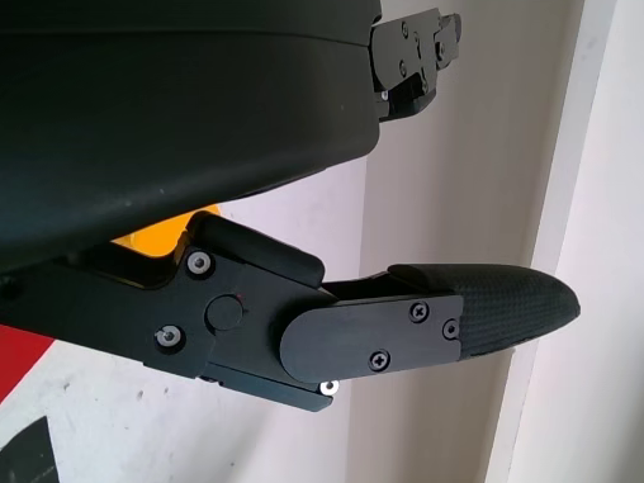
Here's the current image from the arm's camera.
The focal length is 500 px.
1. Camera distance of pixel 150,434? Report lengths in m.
0.273 m
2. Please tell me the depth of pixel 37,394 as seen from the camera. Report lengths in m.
0.190 m
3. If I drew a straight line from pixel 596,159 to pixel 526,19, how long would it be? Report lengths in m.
0.147 m
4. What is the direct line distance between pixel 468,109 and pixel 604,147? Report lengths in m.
0.134 m
